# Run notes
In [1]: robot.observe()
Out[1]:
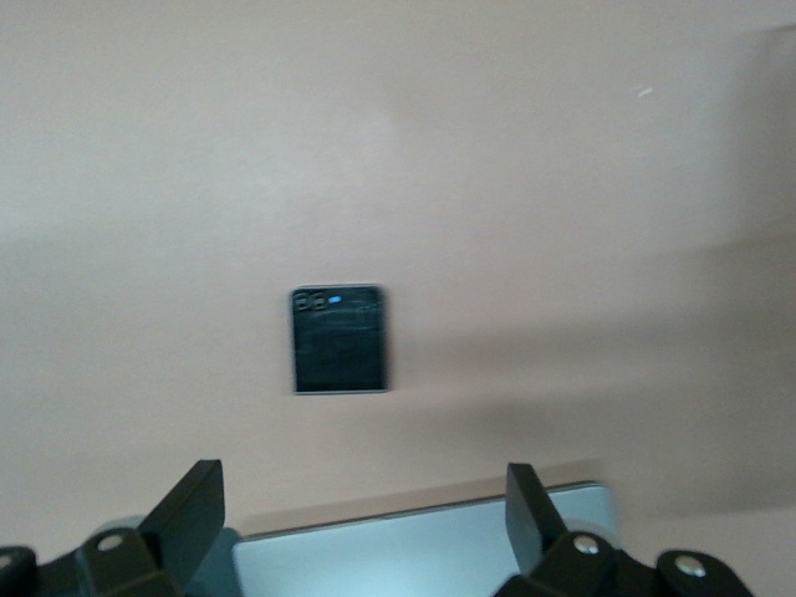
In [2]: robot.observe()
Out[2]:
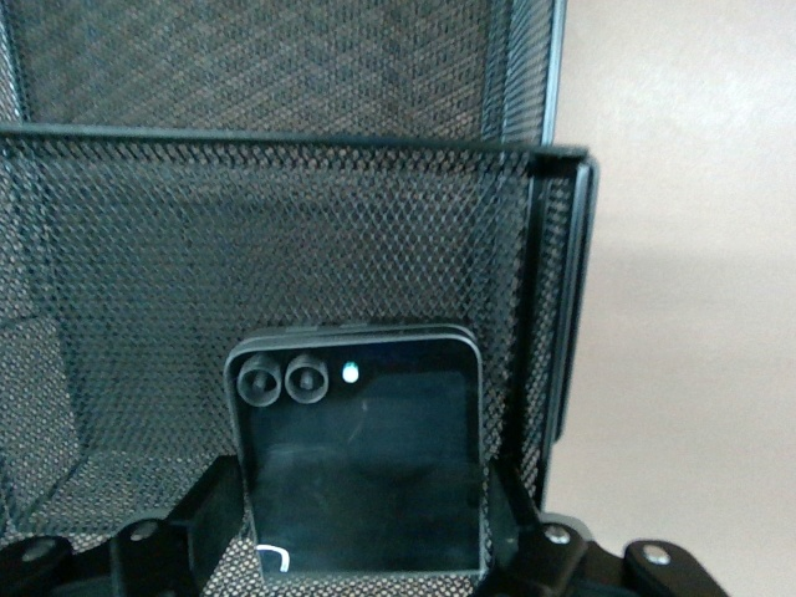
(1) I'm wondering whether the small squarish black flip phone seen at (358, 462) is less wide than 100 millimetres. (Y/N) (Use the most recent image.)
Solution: Y
